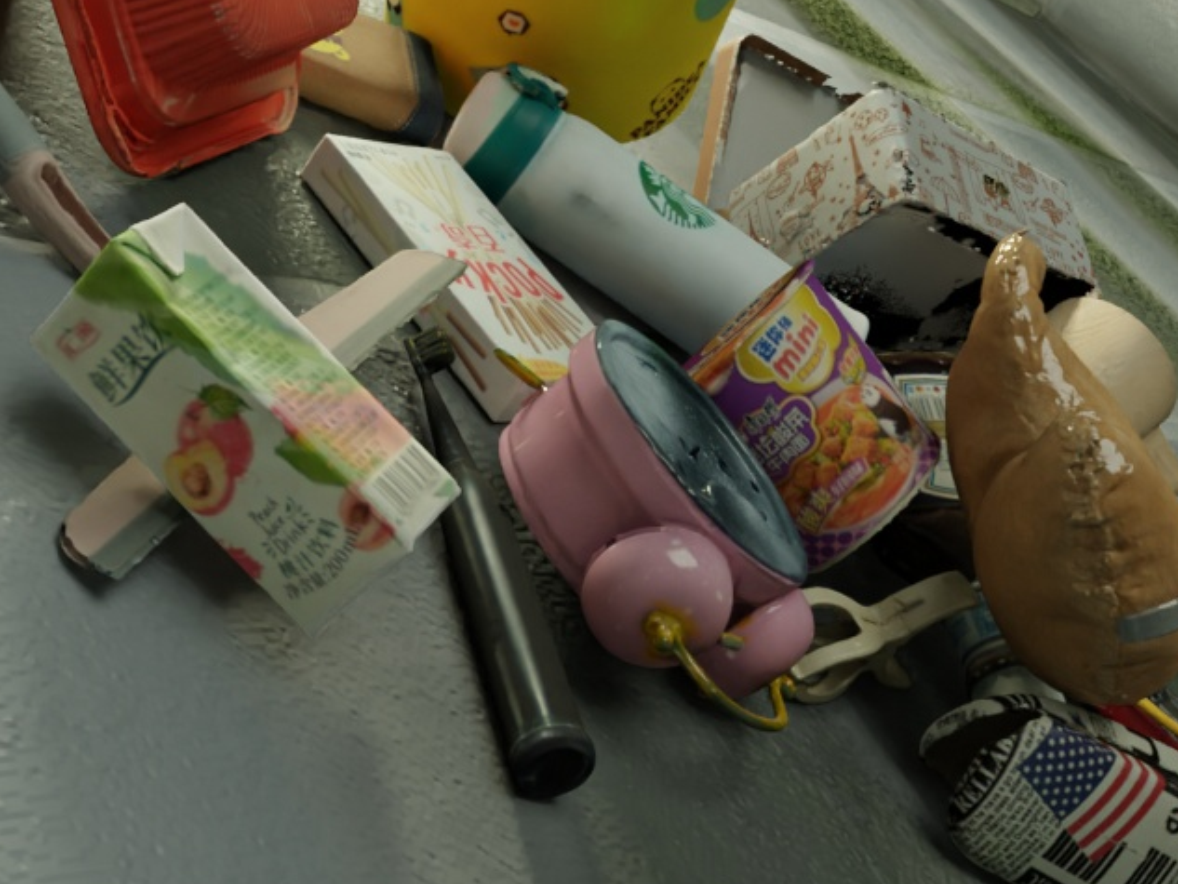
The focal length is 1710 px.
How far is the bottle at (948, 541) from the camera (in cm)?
77.2
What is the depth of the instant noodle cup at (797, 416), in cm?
72.7
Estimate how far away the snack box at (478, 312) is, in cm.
74.5
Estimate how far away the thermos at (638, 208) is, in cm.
83.9
